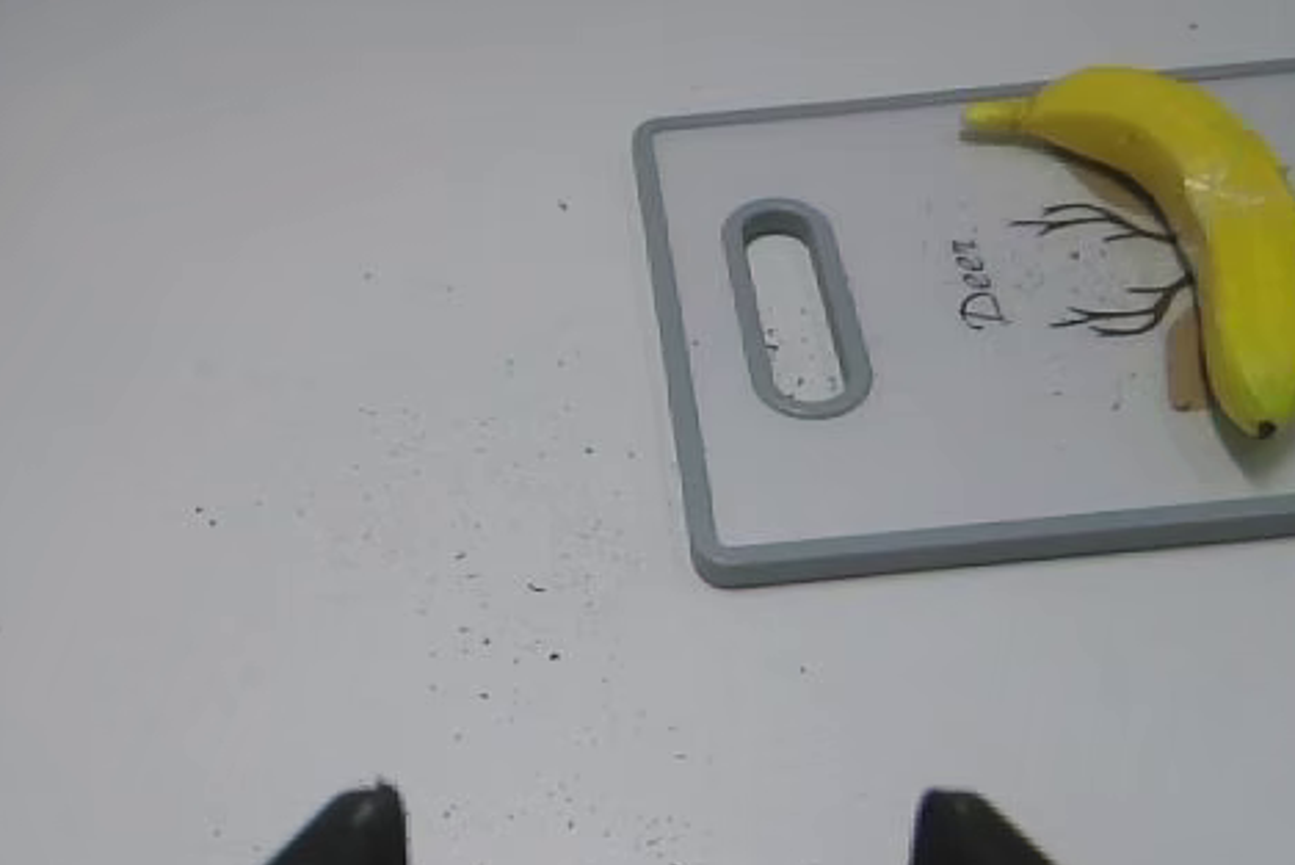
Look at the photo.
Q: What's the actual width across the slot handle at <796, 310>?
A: Approx. 4.1 centimetres
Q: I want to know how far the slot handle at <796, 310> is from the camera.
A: Approx. 47.8 centimetres
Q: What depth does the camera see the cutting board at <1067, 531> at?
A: Approx. 40.9 centimetres
